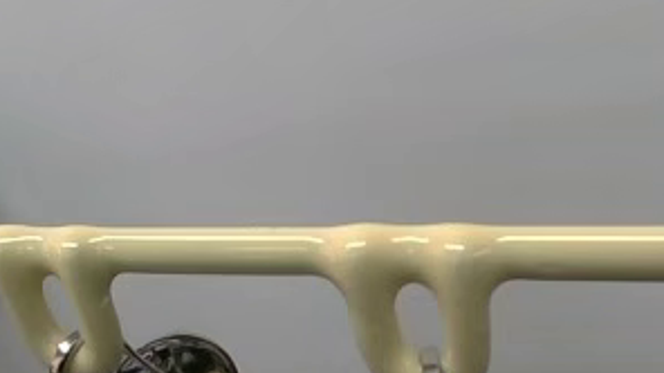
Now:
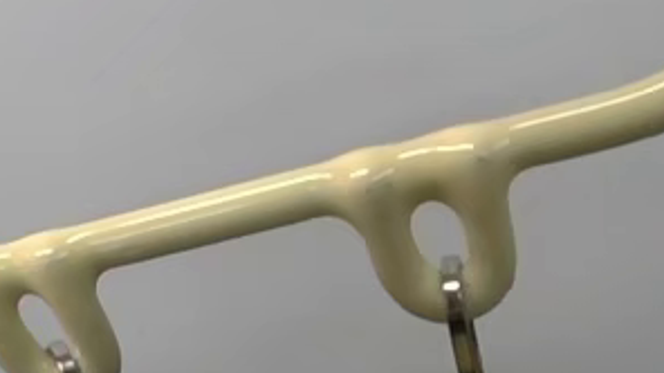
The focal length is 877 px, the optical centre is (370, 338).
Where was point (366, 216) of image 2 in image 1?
moved
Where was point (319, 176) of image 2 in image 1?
moved
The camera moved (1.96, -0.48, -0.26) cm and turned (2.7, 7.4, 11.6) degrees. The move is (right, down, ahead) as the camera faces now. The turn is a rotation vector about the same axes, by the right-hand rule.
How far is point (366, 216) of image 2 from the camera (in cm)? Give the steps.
Same point in image 1: it moved, so can't triangulate
Depth ≈ 10.8 cm
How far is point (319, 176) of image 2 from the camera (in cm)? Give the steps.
Same point in image 1: it moved, so can't triangulate
Depth ≈ 10.7 cm
